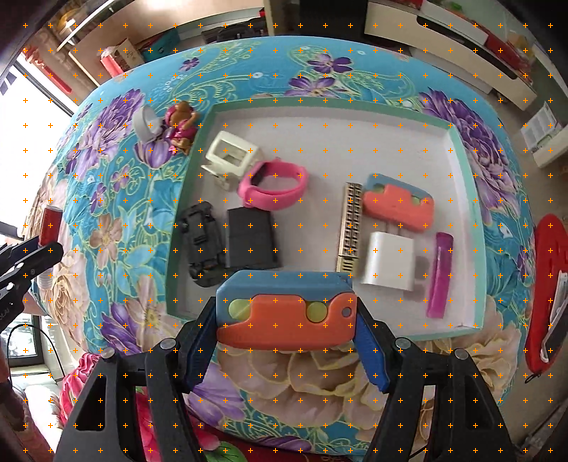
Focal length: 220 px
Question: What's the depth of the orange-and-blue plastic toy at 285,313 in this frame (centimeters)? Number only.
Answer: 9.6

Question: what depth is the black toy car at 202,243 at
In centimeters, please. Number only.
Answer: 17.9

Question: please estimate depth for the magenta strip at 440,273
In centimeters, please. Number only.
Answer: 16.3

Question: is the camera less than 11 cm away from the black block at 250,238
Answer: No

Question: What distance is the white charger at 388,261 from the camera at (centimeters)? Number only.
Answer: 15.4

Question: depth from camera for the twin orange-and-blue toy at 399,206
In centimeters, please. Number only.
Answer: 16.8

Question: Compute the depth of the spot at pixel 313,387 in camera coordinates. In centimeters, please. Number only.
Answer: 16.5

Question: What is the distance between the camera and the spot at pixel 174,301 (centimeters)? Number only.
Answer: 17.8

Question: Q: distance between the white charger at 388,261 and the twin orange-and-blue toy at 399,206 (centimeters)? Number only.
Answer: 5.2

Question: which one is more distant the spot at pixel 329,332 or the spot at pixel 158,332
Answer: spot at pixel 158,332

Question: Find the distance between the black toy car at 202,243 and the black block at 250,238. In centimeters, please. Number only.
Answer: 4.5

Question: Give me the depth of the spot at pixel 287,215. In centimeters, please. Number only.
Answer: 19.9

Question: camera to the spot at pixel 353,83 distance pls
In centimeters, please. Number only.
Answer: 22.6

